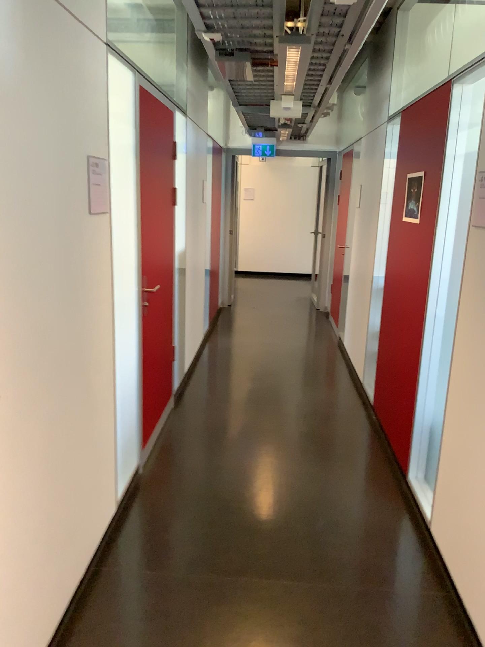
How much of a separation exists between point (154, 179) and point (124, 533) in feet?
6.38

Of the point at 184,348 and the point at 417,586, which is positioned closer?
the point at 417,586

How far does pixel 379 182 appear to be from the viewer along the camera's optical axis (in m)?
4.33

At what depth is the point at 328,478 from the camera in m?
3.12

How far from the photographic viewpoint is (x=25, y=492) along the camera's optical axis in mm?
1564

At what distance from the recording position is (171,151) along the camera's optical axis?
3.62 metres

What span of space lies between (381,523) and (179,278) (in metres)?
2.16

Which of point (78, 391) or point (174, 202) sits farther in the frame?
point (174, 202)

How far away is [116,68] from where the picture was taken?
2.32 m

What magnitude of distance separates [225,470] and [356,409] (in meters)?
1.40

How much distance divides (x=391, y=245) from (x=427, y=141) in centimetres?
78

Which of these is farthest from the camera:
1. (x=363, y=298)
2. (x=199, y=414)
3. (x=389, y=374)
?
(x=363, y=298)

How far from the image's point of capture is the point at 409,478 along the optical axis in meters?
2.92

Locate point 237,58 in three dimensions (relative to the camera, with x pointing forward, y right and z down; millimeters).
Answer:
(2965, -22, -1423)

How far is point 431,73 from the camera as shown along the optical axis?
3.78 m

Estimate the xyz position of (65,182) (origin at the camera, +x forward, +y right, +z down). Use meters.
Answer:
(1.78, -0.58, -0.44)

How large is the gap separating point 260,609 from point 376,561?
604mm

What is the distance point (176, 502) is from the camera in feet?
9.25

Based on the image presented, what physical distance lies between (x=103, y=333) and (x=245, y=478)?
52.5 inches

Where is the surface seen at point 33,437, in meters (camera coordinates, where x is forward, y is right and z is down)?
(1.60, -0.62, 0.36)

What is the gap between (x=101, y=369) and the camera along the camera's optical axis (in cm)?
225

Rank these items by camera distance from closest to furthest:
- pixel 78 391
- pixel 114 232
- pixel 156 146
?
pixel 78 391 → pixel 114 232 → pixel 156 146

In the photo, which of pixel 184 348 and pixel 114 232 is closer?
pixel 114 232
